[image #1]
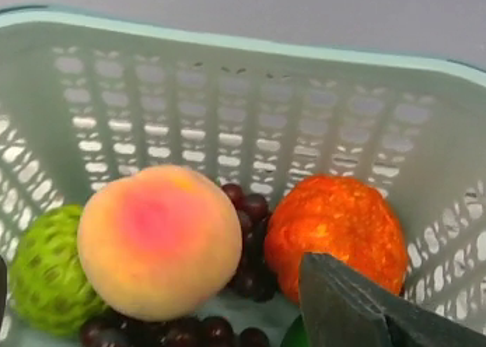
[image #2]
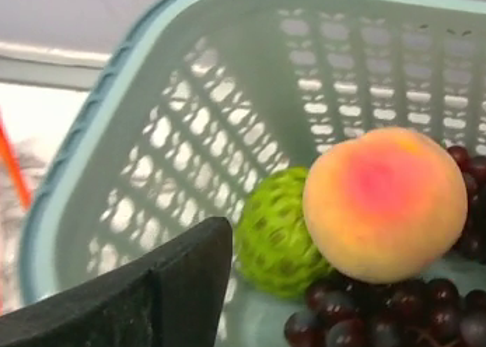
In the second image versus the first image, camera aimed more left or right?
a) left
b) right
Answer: a
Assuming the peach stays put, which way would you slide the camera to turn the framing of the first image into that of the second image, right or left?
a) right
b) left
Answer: b
